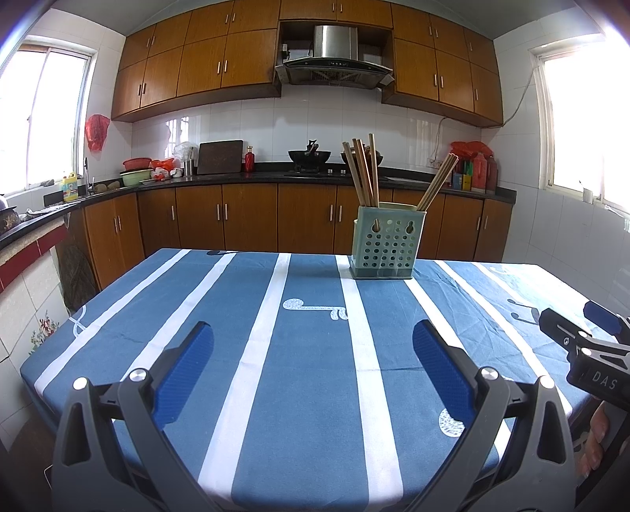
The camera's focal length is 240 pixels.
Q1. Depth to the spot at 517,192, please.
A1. About 141.3 centimetres.

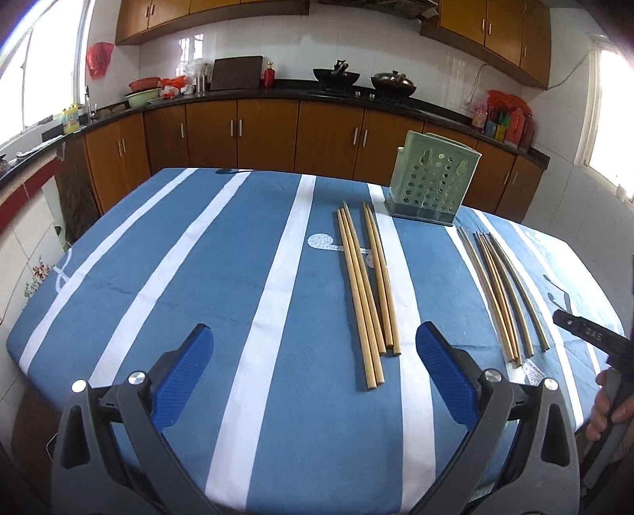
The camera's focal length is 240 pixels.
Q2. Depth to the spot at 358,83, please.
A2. About 149.2 centimetres.

